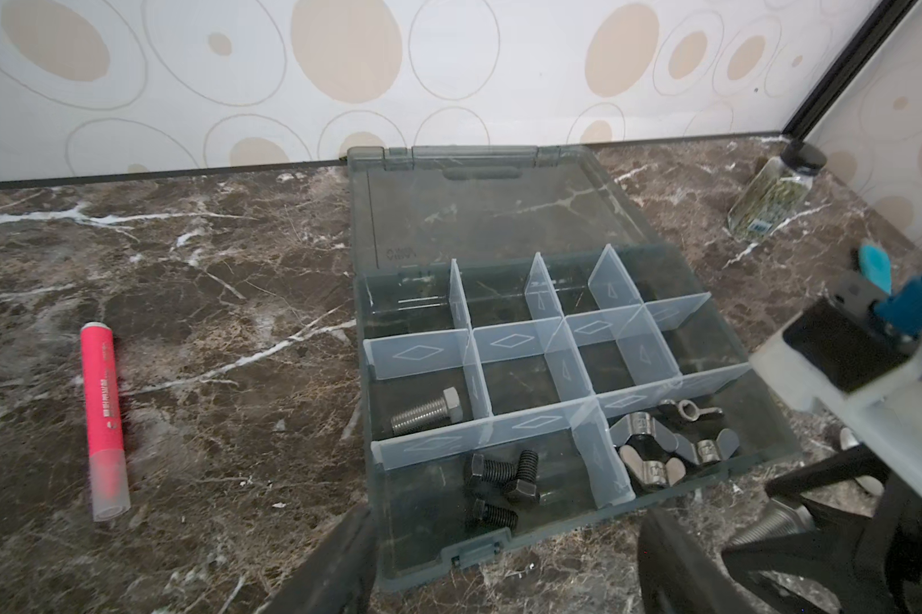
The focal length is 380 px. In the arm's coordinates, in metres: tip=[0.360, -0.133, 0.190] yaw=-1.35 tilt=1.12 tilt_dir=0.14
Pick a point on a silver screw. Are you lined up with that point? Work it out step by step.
Silver screw: pixel (445, 407)
Spot straight below the gripper: (455, 588)
Offset right in the image ≈ -0.016 m
Offset up in the image ≈ 0.100 m
Image right, in the arm's axes = (cos(yaw), sin(yaw)) = (cos(-1.35), sin(-1.35)) = (0.219, -0.976)
Image up, in the arm's axes = (-sin(yaw), cos(yaw)) = (0.976, 0.219)
Move = offset right × image right + offset up × image up = -0.016 × (0.219, -0.976) + 0.100 × (0.976, 0.219) = (0.094, 0.038) m
Goal = tip + move = (0.360, -0.133) + (0.094, 0.038) = (0.454, -0.095) m
Distance to move = √(0.094² + 0.038²) = 0.101 m
Lined up (within 0.02 m)? 0.101 ≥ 0.02, so no
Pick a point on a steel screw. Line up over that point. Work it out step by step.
Steel screw: pixel (486, 514)
Spot straight below the gripper: (455, 588)
Offset right in the image ≈ 0.016 m
Offset up in the image ≈ 0.036 m
Image right, in the arm's axes = (cos(yaw), sin(yaw)) = (cos(-1.35), sin(-1.35)) = (0.219, -0.976)
Image up, in the arm's axes = (-sin(yaw), cos(yaw)) = (0.976, 0.219)
Move = offset right × image right + offset up × image up = 0.016 × (0.219, -0.976) + 0.036 × (0.976, 0.219) = (0.039, -0.008) m
Goal = tip + move = (0.360, -0.133) + (0.039, -0.008) = (0.399, -0.141) m
Distance to move = √(0.039² + (-0.008)²) = 0.040 m
Lined up before moving (within 0.02 m)? 0.040 ≥ 0.02, so no
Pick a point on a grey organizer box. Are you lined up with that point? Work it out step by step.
Grey organizer box: pixel (562, 339)
Spot straight below the gripper: (455, 588)
Offset right in the image ≈ 0.069 m
Offset up in the image ≈ 0.146 m
Image right, in the arm's axes = (cos(yaw), sin(yaw)) = (cos(-1.35), sin(-1.35)) = (0.219, -0.976)
Image up, in the arm's axes = (-sin(yaw), cos(yaw)) = (0.976, 0.219)
Move = offset right × image right + offset up × image up = 0.069 × (0.219, -0.976) + 0.146 × (0.976, 0.219) = (0.158, -0.035) m
Goal = tip + move = (0.360, -0.133) + (0.158, -0.035) = (0.518, -0.168) m
Distance to move = √(0.158² + (-0.035)²) = 0.162 m
Lined up (within 0.02 m)? 0.162 ≥ 0.02, so no
